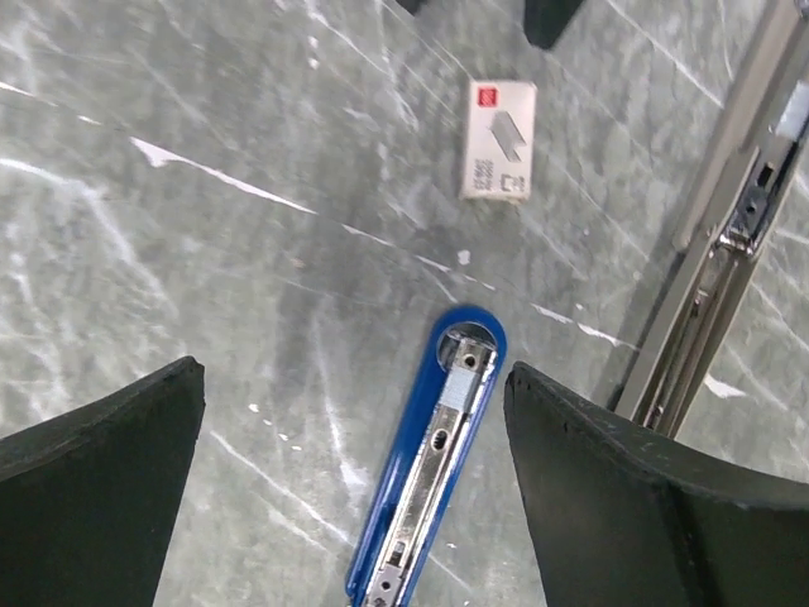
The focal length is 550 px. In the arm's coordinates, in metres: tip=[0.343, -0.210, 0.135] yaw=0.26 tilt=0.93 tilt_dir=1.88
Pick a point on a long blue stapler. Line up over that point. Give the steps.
Long blue stapler: at (468, 340)
Where the gripper would land: (378, 351)
Error right in the picture ~ 0.042 m
Error up in the picture ~ 0.006 m
Picture right, in the arm's axes = (cos(yaw), sin(yaw)) = (cos(0.26), sin(0.26)) = (0.966, 0.257)
Picture up, in the arm's axes = (-sin(yaw), cos(yaw)) = (-0.257, 0.966)
Move = error right * picture right + error up * picture up = 0.042 * (0.966, 0.257) + 0.006 * (-0.257, 0.966) = (0.039, 0.017) m
Goal = tip + move = (0.343, -0.210) + (0.039, 0.017) = (0.382, -0.193) m
Length of the move = sqrt(0.039**2 + 0.017**2) = 0.043 m
Already lined up (within 0.02 m)? 0.043 >= 0.02, so no
